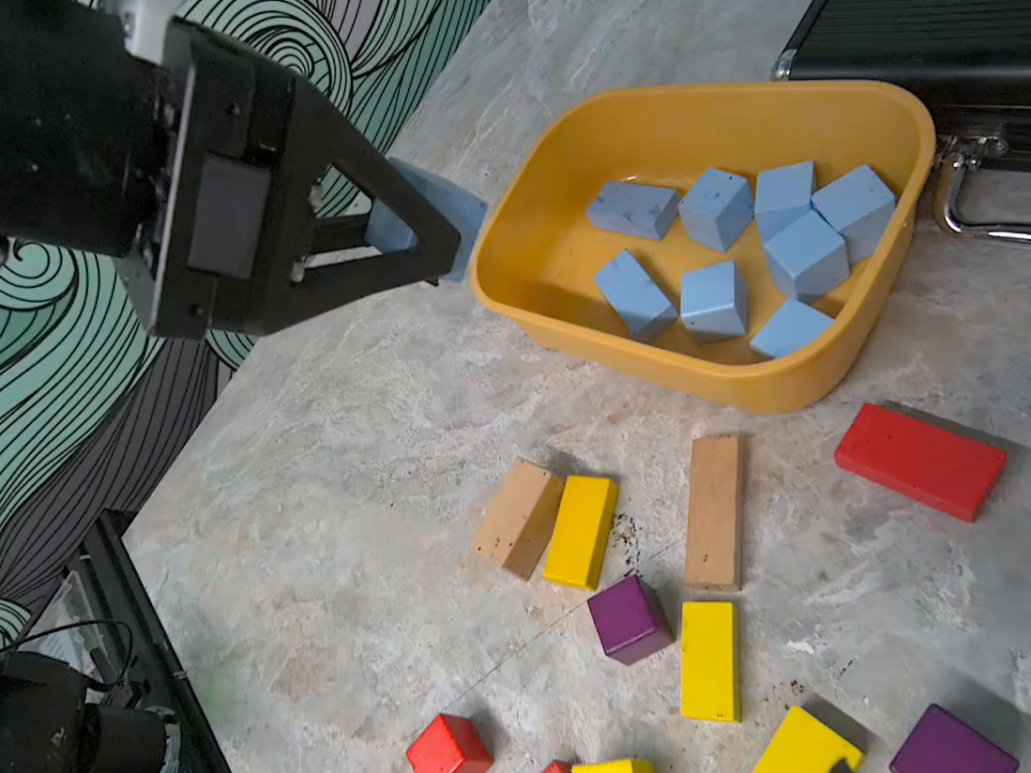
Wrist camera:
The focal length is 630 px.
Moving a pointer leftward across the image, is the close yellow block at 585,510 reached after the brick at 911,455?
(A) yes
(B) no
=> A
Reading this image like a line of English text, which would you reach first, the brick at 911,455 or the blue block at 717,205?
(A) the blue block
(B) the brick
=> A
